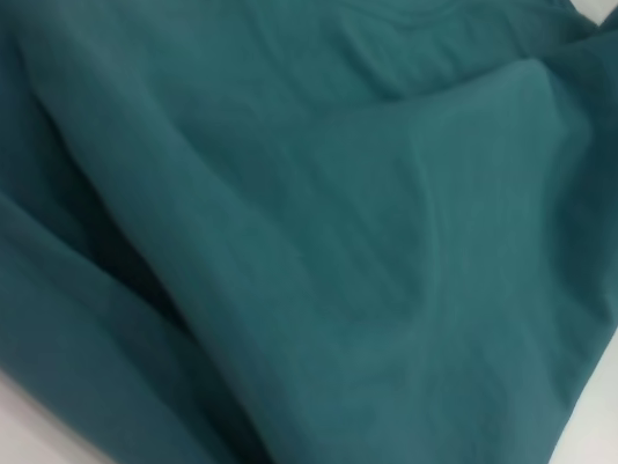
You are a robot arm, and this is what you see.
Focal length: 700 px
The depth of point (153,448) is 7.7 inches.
The camera depth at point (19,372) is 7.3 inches.
Judging by eye, point (563,192) is 14.9 inches from the camera.
In camera coordinates, point (147,422) has a depth of 7.8 inches.
Looking through the camera, point (13,146) is about 8.3 inches away.
Point (44,387) has a depth from the camera of 7.4 inches.
Along the camera's viewing axis, point (97,355) is 7.8 inches out.
Taking depth into account, point (97,355) and point (44,387) are 0.6 inches apart.
